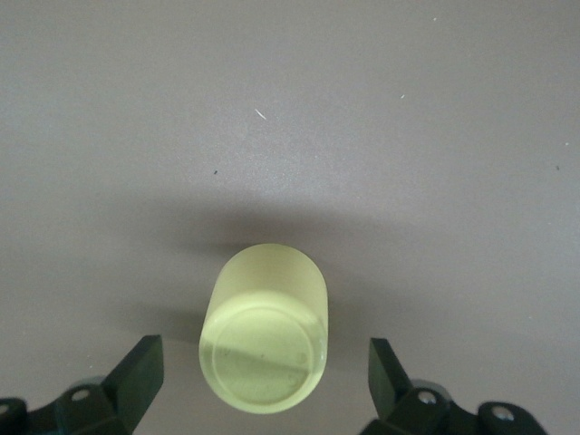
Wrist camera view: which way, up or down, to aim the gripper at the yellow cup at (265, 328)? Nudge it up.
